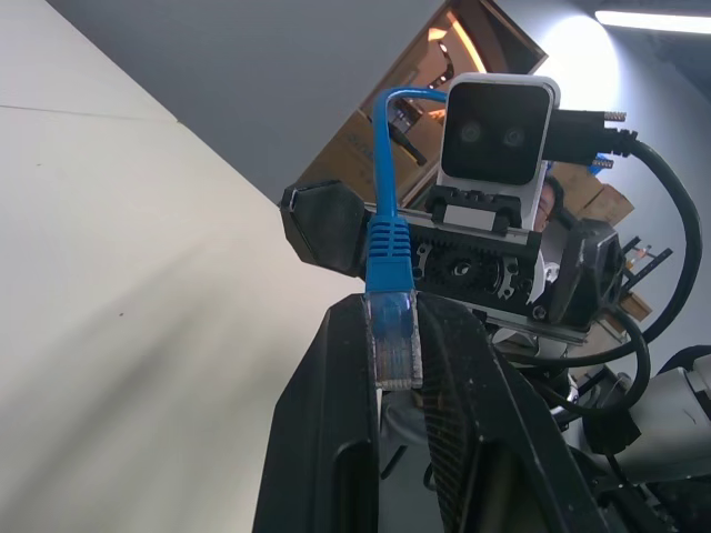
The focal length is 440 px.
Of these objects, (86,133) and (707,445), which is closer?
(707,445)

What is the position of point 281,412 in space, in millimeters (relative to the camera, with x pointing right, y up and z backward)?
(-11, -22, -65)

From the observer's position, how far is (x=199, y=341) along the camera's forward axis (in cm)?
28.2

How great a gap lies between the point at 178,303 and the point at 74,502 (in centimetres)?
14.7

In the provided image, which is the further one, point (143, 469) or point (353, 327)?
point (143, 469)

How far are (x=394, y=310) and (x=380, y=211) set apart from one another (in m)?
0.038

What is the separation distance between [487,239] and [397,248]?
81 millimetres

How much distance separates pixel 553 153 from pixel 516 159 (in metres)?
0.014

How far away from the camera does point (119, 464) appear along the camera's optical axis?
0.187m

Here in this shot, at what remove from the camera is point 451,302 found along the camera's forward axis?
91 mm

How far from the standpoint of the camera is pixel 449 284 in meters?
0.180

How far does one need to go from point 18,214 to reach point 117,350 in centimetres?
10.4

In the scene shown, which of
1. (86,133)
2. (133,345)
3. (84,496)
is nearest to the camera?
(84,496)

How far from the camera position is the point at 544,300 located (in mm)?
174

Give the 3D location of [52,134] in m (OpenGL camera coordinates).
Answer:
(-0.235, 0.104, -0.337)

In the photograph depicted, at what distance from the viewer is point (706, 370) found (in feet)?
0.837

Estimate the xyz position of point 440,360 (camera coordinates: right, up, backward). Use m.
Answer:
(0.014, -0.015, -0.073)

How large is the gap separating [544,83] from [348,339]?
5.38 inches

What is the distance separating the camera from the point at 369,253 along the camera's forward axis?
10.7 cm

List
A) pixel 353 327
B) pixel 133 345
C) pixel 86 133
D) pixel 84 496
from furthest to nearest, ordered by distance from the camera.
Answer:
1. pixel 86 133
2. pixel 133 345
3. pixel 84 496
4. pixel 353 327

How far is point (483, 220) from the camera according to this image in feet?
0.584

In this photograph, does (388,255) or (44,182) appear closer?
(388,255)

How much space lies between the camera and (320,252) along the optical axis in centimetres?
15.5
